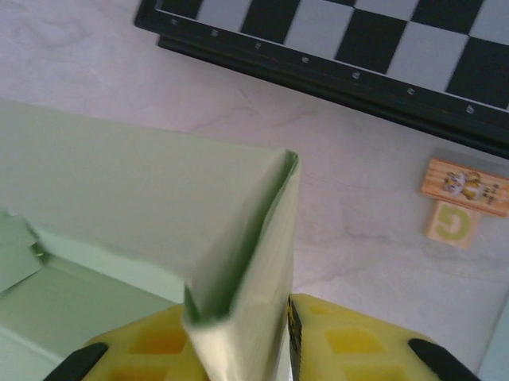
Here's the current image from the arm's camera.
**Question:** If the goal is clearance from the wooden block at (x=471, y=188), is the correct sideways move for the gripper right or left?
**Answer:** left

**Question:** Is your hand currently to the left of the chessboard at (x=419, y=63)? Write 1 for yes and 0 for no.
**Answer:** 1

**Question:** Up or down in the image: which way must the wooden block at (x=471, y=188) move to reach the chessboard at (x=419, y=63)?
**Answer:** up

